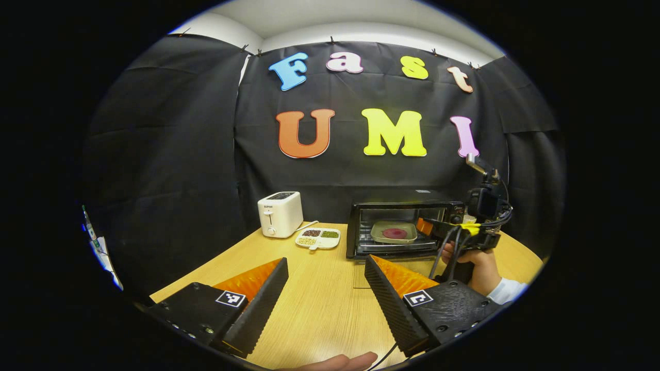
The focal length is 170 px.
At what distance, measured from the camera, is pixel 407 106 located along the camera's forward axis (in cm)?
70.9

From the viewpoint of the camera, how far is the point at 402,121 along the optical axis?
720 millimetres

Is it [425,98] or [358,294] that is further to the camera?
[425,98]

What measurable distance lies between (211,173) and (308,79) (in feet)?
2.466

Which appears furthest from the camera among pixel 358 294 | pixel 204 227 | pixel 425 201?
pixel 204 227

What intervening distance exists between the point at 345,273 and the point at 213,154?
0.769m

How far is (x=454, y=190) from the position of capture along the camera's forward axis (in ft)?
2.262

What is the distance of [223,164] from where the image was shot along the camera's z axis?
26.93 inches

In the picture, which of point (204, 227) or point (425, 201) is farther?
point (204, 227)

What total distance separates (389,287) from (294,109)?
2.922 feet

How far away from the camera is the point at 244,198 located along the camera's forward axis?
0.825 m

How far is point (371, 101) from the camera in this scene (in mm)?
731

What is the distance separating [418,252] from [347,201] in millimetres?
449

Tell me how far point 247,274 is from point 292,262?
365mm

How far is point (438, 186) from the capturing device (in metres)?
0.709

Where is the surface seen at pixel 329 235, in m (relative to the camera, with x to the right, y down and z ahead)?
(0.004, 0.191, 0.566)

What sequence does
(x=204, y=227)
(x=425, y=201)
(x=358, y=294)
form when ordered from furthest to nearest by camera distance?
1. (x=204, y=227)
2. (x=425, y=201)
3. (x=358, y=294)

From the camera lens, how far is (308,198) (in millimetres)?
799

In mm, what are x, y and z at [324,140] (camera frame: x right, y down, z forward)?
(-17, -263, 771)

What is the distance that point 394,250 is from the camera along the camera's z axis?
0.405 metres

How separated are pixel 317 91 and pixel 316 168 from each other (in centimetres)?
47.6

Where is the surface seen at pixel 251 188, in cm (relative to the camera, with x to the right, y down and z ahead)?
(-41.8, -0.1, 83.7)
